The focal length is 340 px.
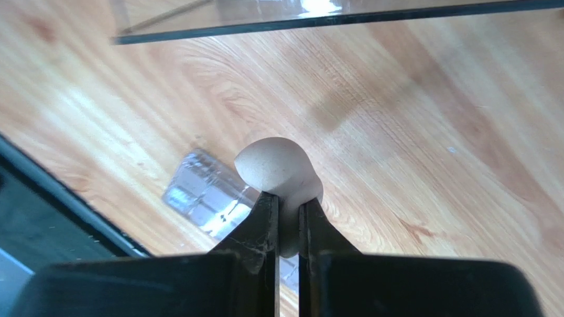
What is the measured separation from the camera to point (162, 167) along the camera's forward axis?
24.5 cm

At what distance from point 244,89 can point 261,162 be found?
75mm

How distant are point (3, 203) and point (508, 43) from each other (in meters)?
0.410

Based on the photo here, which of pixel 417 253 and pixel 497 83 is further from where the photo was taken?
pixel 417 253

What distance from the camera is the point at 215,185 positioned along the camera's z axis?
223mm

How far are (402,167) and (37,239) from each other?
0.351m

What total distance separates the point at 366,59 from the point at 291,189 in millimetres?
81

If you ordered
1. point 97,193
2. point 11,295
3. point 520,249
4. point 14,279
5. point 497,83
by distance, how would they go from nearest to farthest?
point 497,83 → point 520,249 → point 97,193 → point 14,279 → point 11,295

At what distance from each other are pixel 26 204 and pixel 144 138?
6.66 inches

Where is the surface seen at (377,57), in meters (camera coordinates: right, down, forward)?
(0.047, -0.049, 0.164)

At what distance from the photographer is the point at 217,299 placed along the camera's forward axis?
32 mm

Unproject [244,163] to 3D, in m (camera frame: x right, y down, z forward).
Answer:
(-0.015, 0.002, 0.136)

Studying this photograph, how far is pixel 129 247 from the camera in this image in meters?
0.313

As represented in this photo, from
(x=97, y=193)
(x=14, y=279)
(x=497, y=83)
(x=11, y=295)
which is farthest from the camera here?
(x=11, y=295)

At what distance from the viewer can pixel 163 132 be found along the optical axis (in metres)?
0.227

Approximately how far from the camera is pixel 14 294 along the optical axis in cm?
41.8

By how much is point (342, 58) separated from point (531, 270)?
6.85 inches

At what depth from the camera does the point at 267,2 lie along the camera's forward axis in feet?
0.543

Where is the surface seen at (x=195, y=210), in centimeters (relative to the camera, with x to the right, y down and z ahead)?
(-6.1, 3.7, 24.0)

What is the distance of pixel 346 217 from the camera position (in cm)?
22.0

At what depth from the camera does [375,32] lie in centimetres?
15.8

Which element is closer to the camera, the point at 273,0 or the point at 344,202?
the point at 273,0

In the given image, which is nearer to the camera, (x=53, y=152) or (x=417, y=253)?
(x=417, y=253)
